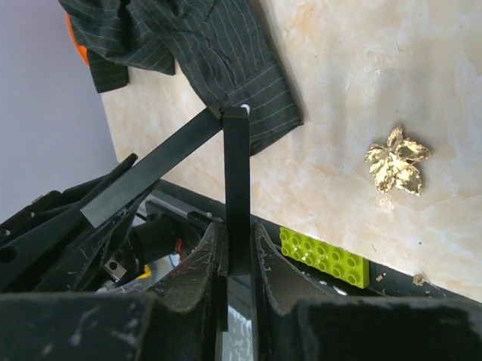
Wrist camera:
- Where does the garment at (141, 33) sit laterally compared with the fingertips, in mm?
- 116 mm to the left, more or less.
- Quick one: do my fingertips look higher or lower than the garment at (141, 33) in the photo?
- The fingertips are lower in the photo.
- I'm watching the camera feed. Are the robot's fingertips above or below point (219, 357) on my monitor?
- In the image, the robot's fingertips are above point (219, 357).
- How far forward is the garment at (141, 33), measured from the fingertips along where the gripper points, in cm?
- That'd be 28.2 cm.
